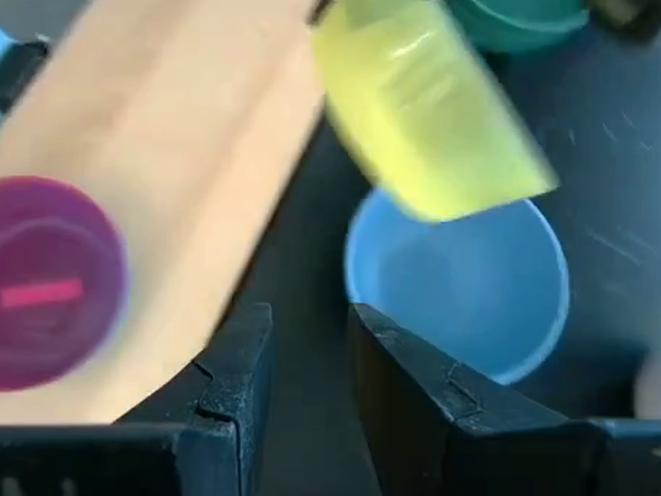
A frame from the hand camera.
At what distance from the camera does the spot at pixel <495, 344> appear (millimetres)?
341 millimetres
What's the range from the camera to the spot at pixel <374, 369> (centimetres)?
8.8 centimetres
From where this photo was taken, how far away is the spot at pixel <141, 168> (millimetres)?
316 millimetres
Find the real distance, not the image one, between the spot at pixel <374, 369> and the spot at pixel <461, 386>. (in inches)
0.8 inches
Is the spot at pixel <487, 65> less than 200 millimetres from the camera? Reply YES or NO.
NO
